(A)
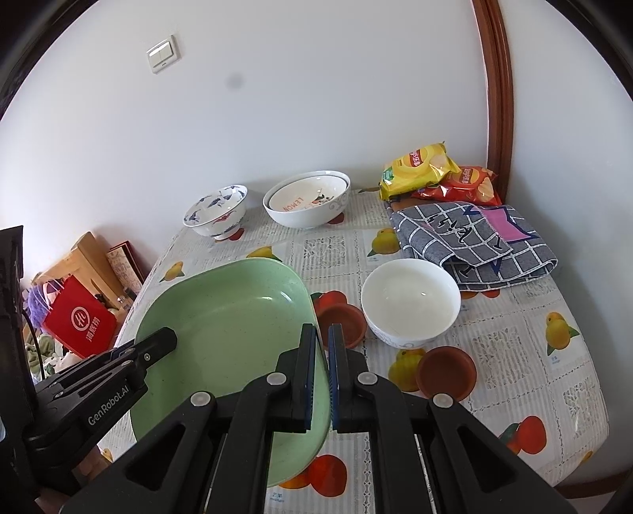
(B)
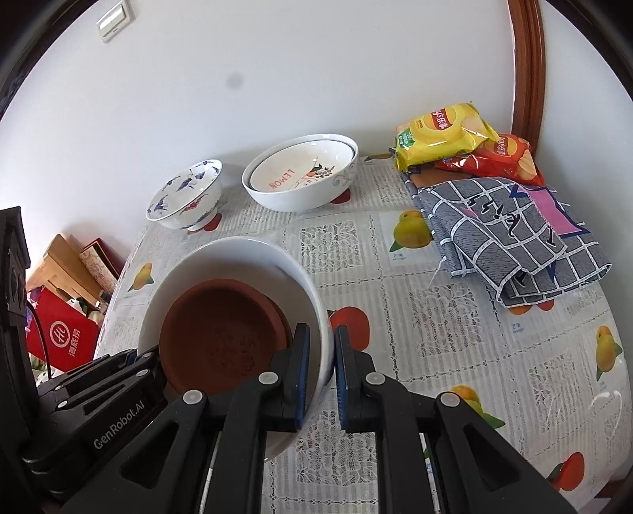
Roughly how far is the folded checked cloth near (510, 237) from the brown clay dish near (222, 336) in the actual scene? Roughly 12.5 in in a straight line.
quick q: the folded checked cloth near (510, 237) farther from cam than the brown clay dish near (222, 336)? yes
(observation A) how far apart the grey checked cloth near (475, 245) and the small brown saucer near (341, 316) It's about 9.8 in.
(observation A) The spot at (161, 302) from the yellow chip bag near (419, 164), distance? Straight line: 19.9 in.
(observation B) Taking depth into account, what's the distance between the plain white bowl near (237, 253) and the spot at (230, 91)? My estimate is 16.6 in.
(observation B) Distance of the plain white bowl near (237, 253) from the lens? The camera is 5.3 in from the plain white bowl near (237, 253).
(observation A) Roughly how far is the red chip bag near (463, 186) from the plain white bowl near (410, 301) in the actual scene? ~11.7 in
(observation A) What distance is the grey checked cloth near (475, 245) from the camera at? Maybe 13.5 in.
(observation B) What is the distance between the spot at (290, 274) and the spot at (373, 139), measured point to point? About 17.6 in.
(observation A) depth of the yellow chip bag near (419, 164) I'd say 17.7 in.
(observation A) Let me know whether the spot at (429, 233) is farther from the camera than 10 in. yes
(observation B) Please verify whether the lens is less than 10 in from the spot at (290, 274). yes
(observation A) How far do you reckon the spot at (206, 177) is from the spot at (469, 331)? It's about 28.0 in.
